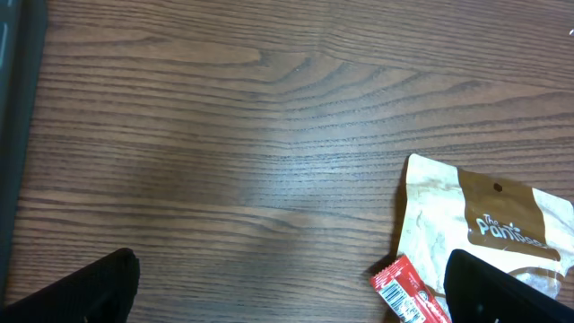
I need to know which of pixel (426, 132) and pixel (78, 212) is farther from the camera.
pixel (426, 132)
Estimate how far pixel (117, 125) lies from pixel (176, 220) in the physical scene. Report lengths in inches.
around 3.3 inches
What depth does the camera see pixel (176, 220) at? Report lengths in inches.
around 8.4 inches
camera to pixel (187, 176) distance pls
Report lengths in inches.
around 8.6 inches
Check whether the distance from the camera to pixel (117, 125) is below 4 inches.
no
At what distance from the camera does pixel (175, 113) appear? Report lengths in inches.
around 8.6 inches
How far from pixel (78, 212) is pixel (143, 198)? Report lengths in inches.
around 1.8 inches
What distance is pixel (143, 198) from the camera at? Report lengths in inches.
around 8.4 inches
